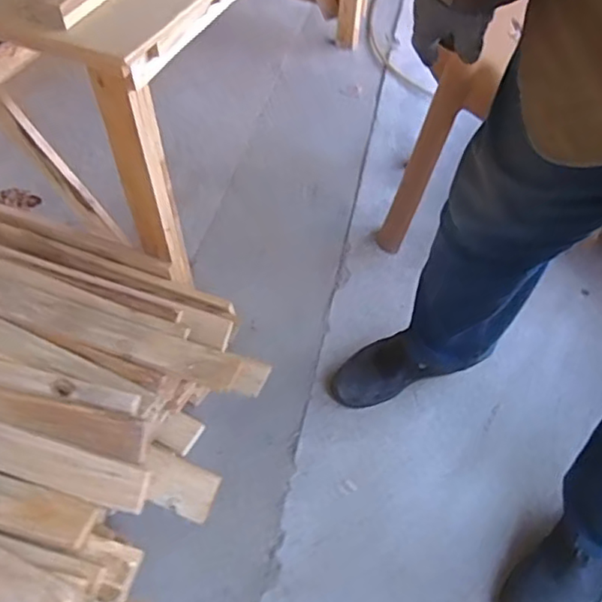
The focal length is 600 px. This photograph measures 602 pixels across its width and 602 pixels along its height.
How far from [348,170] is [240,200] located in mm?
288

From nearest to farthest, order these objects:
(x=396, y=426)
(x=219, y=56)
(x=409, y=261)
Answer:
(x=396, y=426), (x=409, y=261), (x=219, y=56)

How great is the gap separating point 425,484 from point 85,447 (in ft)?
1.745

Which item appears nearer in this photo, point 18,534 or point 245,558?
point 18,534

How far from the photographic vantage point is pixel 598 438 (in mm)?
845

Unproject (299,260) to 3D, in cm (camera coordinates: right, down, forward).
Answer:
(-0.2, -9.3, 132.2)

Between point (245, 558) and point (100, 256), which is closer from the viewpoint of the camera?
point (245, 558)

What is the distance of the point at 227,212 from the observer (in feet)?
4.538

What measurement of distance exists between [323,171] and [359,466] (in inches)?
29.68

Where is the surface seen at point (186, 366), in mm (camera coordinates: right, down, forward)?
(-176, 100, 965)

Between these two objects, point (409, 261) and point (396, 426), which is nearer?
point (396, 426)

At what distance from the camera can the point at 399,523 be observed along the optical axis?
97.6 cm

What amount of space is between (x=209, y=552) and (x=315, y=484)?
0.191m

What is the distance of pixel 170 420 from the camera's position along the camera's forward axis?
1.042m

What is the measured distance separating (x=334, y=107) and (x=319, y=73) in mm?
161

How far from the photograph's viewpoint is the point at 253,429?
1090 millimetres

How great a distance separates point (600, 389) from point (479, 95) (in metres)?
0.612

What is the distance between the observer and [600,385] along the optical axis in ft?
3.751

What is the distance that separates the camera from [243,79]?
1643 millimetres

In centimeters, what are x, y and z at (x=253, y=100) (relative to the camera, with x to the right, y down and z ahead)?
(-12.8, -55.1, 160.7)

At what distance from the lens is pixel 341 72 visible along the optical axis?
1.720 m

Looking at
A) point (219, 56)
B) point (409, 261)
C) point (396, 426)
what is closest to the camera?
point (396, 426)

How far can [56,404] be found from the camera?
88.4cm
